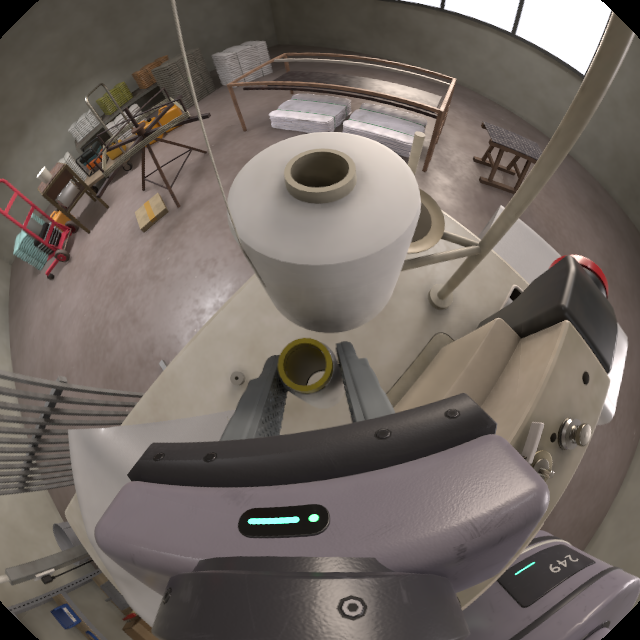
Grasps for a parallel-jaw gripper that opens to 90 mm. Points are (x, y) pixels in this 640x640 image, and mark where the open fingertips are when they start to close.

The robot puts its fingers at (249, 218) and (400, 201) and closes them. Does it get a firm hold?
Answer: No

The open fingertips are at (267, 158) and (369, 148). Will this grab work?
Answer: No

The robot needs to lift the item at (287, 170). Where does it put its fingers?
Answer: [[265, 184], [377, 173]]

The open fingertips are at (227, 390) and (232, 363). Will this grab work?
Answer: No

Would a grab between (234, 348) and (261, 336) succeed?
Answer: No

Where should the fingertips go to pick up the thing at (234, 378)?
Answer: [[236, 392], [240, 365]]

